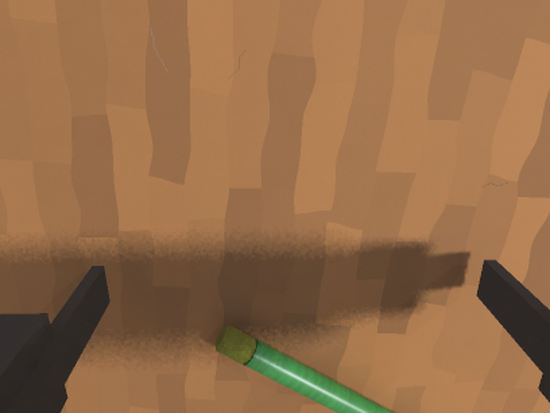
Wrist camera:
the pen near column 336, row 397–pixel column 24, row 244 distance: 0.10 m
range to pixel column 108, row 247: 0.13 m
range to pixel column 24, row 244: 0.13 m
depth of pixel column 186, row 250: 0.13 m
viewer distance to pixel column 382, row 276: 0.13 m
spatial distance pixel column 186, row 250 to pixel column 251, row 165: 0.03 m
